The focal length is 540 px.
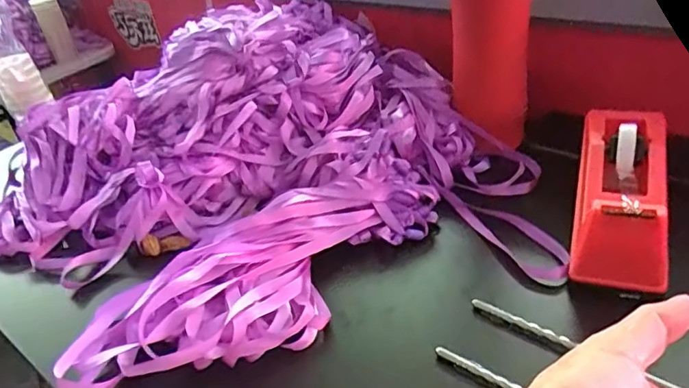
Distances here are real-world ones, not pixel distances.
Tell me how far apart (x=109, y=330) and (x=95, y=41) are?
113.4cm

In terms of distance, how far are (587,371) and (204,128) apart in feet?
1.311

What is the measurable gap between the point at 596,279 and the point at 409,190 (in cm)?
16.2

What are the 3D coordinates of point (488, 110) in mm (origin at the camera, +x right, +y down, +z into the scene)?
(146, -85, 544)

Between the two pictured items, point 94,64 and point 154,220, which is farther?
point 94,64

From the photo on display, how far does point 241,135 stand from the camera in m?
0.518

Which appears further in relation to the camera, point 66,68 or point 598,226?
point 66,68

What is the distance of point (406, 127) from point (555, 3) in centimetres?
19.1

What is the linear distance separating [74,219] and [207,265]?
190mm

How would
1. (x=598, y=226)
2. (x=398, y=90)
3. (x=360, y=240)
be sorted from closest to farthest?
(x=598, y=226), (x=360, y=240), (x=398, y=90)

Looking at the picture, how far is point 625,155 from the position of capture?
0.405m

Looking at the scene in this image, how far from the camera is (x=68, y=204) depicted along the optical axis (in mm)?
545

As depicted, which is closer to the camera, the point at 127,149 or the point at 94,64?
the point at 127,149

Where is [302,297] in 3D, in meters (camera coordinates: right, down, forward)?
(-0.031, 0.075, 0.391)

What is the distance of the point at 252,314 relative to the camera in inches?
14.39

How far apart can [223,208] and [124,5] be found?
889 mm

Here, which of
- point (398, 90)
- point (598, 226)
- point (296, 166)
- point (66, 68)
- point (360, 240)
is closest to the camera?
point (598, 226)

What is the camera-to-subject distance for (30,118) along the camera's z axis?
0.593 metres

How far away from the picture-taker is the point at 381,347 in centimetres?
38.4

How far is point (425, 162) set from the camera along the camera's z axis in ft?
1.714

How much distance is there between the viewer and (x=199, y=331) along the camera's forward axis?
1.166ft

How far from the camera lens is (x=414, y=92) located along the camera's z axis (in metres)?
0.561

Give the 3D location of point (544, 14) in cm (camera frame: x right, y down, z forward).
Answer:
(19.7, -17.8, 53.2)
